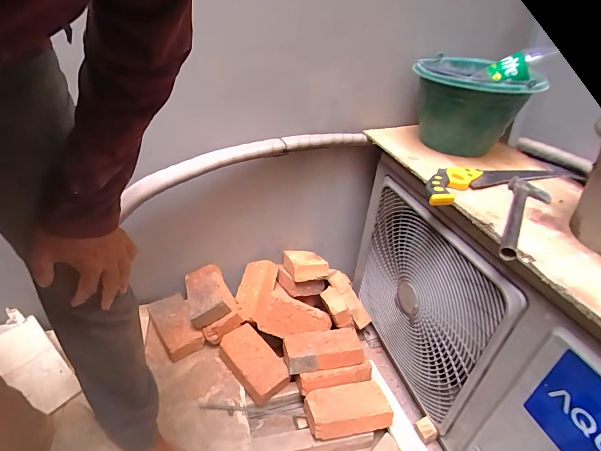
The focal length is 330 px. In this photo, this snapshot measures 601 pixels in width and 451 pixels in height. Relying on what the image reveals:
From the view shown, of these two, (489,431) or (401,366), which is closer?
(489,431)

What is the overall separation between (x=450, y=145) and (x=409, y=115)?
146 mm

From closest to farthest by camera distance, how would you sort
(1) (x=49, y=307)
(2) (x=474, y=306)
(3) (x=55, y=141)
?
(3) (x=55, y=141)
(1) (x=49, y=307)
(2) (x=474, y=306)

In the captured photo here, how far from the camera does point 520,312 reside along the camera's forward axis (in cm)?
48.8

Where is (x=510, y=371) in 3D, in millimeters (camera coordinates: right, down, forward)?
(352, 244, 549)

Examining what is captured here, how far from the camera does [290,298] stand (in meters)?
0.949

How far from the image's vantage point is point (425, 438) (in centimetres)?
75.7

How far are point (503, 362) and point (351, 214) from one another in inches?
19.50

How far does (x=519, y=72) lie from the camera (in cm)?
60.0

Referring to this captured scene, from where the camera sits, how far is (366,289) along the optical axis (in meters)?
1.005

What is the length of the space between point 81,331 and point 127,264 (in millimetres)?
141

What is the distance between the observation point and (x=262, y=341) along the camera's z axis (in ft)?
2.816

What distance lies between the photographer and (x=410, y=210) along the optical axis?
2.424ft

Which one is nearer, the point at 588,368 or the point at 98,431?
the point at 588,368

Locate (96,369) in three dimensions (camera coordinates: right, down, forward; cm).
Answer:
(-33.3, 23.5, 53.5)

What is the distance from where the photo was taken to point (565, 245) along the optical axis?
0.519 metres

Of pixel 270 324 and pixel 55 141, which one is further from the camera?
pixel 270 324

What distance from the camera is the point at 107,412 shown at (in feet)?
1.872

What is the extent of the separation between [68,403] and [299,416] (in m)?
0.525

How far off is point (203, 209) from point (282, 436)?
0.603 m

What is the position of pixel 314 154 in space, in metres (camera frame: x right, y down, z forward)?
(0.037, -0.191, 0.878)

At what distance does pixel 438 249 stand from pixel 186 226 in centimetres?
67.2

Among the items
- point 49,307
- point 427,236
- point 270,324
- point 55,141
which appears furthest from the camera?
point 270,324
